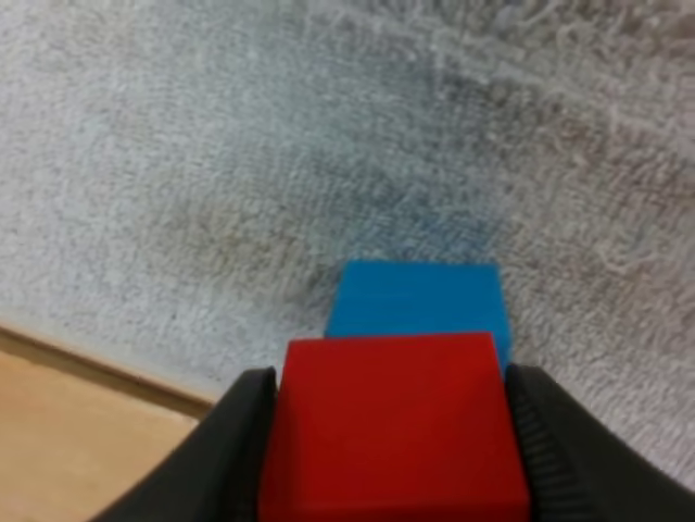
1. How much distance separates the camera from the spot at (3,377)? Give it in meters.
I'd say 0.205 meters.
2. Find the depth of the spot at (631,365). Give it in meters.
Approximately 0.184 meters.
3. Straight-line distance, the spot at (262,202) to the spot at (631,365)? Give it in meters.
About 0.110 meters.
